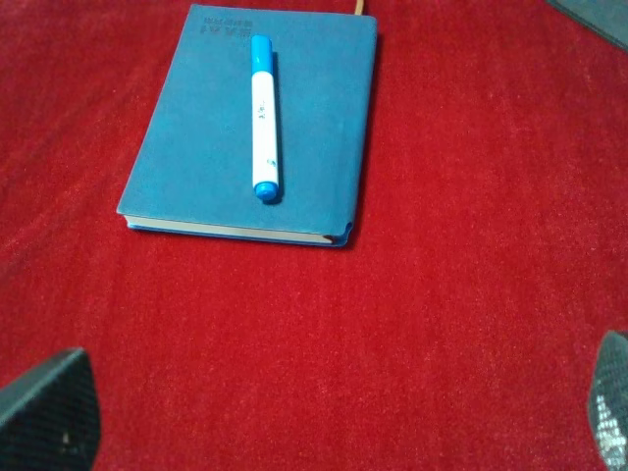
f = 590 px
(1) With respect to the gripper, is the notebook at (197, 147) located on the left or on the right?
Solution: left
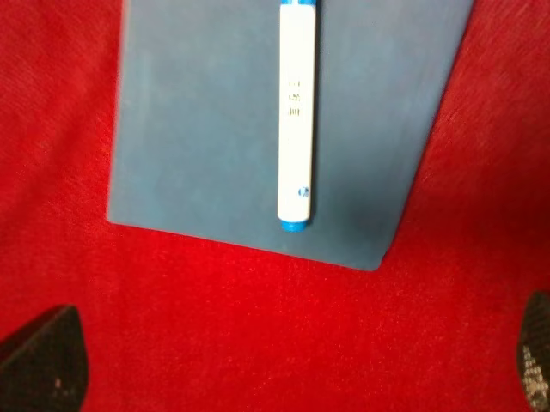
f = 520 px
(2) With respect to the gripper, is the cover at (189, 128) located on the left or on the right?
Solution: left
